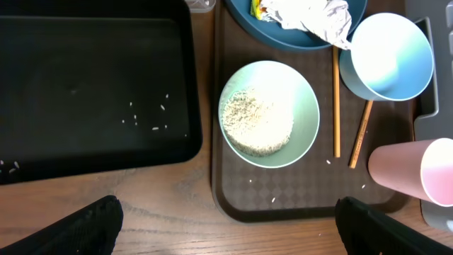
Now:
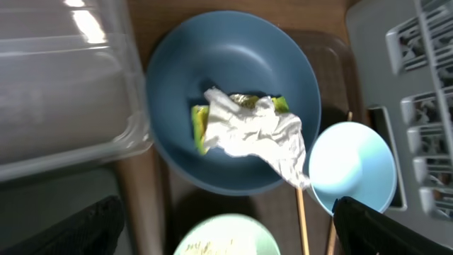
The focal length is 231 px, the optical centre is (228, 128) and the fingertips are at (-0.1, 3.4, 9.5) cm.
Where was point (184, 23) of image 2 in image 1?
out of view
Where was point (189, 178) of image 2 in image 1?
[244, 23]
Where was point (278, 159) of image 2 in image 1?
[325, 28]
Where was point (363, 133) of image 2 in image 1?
[405, 31]
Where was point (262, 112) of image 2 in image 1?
out of view
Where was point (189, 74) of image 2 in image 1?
out of view
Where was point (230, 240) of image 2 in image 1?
[271, 101]
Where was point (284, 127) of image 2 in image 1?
[332, 8]
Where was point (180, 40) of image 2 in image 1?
out of view
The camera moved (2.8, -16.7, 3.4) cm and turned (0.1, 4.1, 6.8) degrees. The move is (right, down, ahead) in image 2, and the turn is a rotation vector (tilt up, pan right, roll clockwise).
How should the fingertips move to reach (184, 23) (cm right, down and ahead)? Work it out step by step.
Same point in image 1: out of view, so can't triangulate
Estimated depth ≈ 24.1 cm
Right of the camera = (x - centre x) · depth / focal length = (184 - 228) · 24.1 / 231 = -4.6 cm
Down from the camera = (y - centre y) · depth / focal length = (23 - 128) · 24.1 / 231 = -11.0 cm
Offset = (right, down, depth) - fingertips = (-4.6, -11.0, 24.1) - (-0.1, 3.4, 9.5) = (-4.5, -14.4, 14.6) cm
Would the fingertips close on that exact spot? no
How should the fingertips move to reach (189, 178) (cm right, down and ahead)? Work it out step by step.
Same point in image 1: (244, 23)
Lens distortion: small
With the camera's turn undone = (244, 23) rotated by (-0.1, -4.1, -6.8) degrees = (215, 23)
Disparity in y = 23 - 178 = -155 px
Pixels from centre = 23 - 128 = -105 px
Depth = (focal length · move down - pixels from centre · move ahead) / disparity = (231 · (-16.7) - (-105) · 3.4) / (-155) = (-3857.7 - (-357)) / (-155) = -3500.7 / (-155) = 22.6 cm
Right of the camera = (x - centre x) · depth / focal length = (189 - 228) · 22.6 / 231 = -3.8 cm
Down from the camera = (y - centre y) · depth / focal length = (178 - 128) · 22.6 / 231 = 4.9 cm
Offset = (right, down, depth) - fingertips = (-3.8, 4.9, 22.6) - (-0.1, 3.4, 9.5) = (-3.7, 1.5, 13.1) cm
Would the fingertips close on that exact spot? no
